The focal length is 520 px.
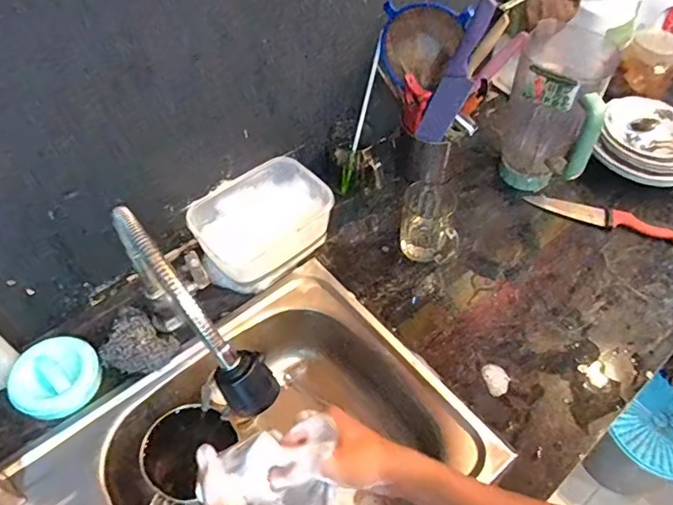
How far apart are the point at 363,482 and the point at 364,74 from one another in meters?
0.610

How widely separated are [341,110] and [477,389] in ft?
1.567

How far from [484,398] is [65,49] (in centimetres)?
62.8

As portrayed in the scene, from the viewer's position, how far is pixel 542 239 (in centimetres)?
86.6

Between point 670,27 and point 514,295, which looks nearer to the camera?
point 514,295

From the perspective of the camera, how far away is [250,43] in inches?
26.76

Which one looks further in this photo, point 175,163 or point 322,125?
point 322,125

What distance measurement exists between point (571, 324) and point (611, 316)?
66 millimetres

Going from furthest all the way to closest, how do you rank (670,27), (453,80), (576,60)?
(670,27), (576,60), (453,80)

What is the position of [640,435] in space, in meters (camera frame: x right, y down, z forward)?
(0.763, 0.459, 1.271)

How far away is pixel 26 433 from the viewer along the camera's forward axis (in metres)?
0.666

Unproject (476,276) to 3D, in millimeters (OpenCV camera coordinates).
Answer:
(221, 37, 814)

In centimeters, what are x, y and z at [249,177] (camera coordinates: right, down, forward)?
(-13.6, -11.8, 83.6)

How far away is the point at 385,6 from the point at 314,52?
123 mm

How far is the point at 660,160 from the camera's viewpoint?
897mm

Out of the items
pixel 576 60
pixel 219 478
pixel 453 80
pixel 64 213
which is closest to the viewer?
pixel 219 478

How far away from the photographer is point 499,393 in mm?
693

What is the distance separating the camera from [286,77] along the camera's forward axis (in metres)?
0.760

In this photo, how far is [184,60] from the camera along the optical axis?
634 mm

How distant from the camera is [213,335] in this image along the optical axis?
0.455 meters

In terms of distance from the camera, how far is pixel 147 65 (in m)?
0.607

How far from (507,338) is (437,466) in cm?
32.5

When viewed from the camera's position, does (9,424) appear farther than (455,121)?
No
